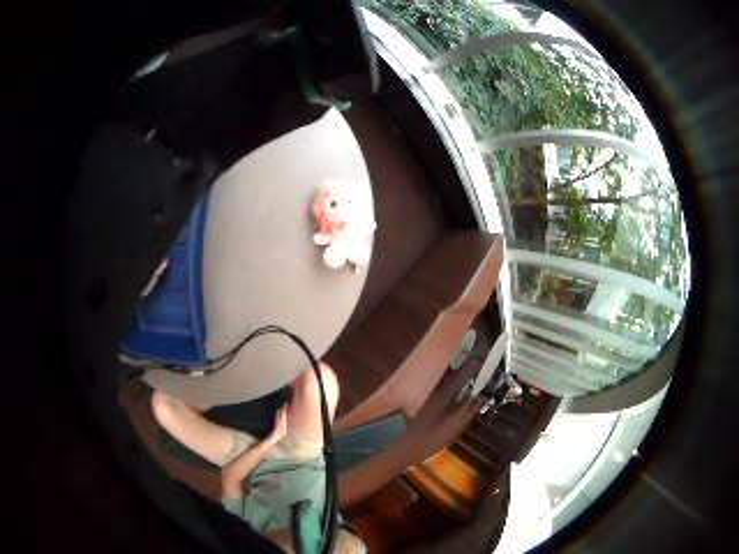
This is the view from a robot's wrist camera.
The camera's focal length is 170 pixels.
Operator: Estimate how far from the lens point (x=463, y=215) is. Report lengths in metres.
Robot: 1.232 m
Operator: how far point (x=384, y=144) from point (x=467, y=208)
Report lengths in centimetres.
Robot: 72.8 cm
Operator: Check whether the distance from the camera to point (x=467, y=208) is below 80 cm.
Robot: No
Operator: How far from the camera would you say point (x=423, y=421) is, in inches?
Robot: 91.6 in
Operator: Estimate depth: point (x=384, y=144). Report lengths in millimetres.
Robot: 961 mm
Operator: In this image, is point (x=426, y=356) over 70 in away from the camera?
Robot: No
